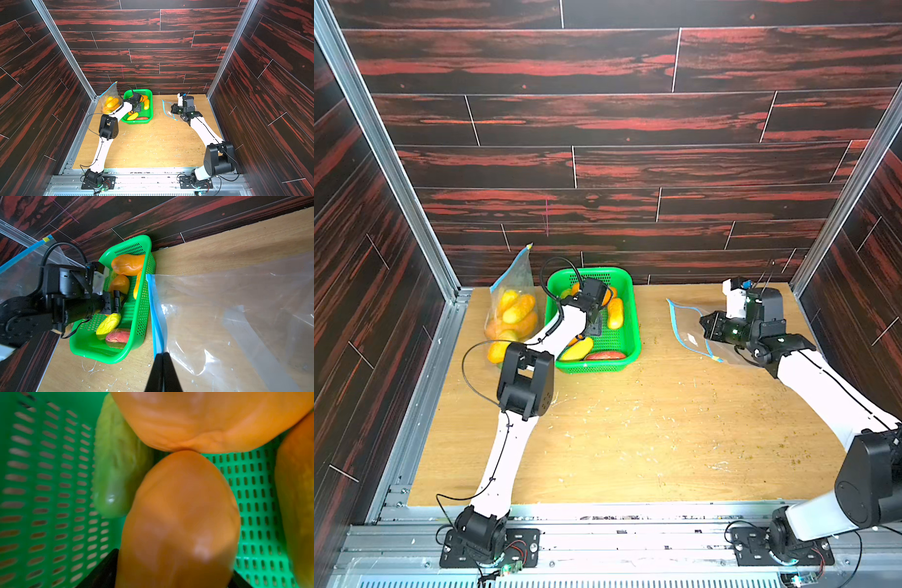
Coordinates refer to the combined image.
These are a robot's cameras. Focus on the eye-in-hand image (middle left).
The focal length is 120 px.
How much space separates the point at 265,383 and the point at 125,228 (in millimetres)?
525

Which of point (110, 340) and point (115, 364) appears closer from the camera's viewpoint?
point (110, 340)

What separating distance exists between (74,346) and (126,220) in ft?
1.330

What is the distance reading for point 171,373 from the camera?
0.072m

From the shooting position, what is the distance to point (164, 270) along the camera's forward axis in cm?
42.2

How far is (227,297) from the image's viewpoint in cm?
28.6

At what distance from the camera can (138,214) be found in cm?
36.0

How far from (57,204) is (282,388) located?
2.289ft

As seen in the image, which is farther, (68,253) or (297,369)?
(68,253)

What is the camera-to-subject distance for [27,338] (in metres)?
0.209

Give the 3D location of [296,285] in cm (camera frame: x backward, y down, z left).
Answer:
(-22.6, -1.6, -28.2)

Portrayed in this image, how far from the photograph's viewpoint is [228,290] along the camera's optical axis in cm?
29.1

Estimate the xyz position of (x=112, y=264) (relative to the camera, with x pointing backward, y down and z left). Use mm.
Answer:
(-438, -103, 166)

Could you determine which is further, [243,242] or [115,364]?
[115,364]

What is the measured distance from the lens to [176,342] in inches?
12.11

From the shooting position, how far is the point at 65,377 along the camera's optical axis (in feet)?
1.549

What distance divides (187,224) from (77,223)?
1.314 feet

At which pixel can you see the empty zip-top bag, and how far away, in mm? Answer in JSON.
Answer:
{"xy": [225, 301], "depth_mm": 285}
